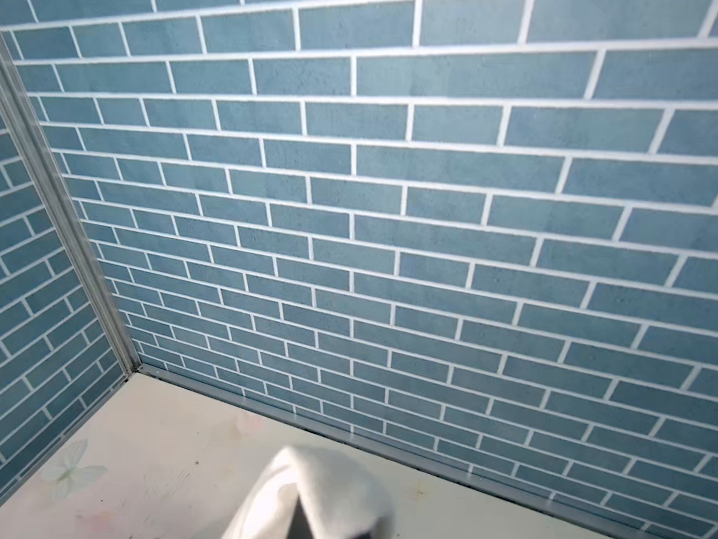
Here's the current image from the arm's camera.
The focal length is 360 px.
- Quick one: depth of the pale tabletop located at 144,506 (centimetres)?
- 55.1 cm
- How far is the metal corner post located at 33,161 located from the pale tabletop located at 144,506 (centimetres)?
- 57.1 cm
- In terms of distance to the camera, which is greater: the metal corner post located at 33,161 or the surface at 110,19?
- the metal corner post located at 33,161
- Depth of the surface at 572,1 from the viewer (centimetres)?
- 32.5 cm
